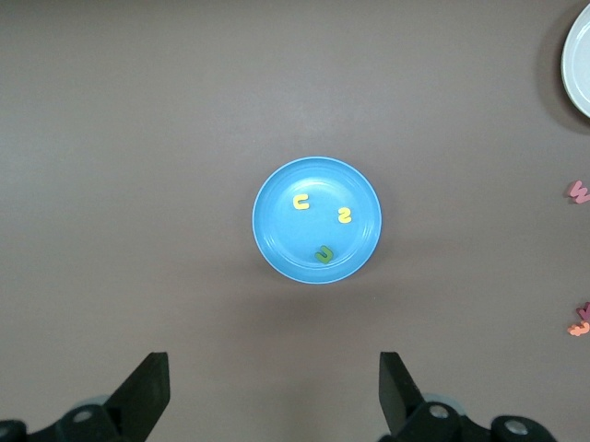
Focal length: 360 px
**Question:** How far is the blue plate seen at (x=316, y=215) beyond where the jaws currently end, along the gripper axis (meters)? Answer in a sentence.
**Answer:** Counting only the direction the gripper points, the blue plate seen at (x=316, y=215) is ahead of the jaw tips by 0.407 m.

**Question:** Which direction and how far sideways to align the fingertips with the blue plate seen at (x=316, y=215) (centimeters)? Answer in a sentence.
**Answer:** The lateral offset of the blue plate seen at (x=316, y=215) from the gripper fingertips is 3.9 cm to the right.

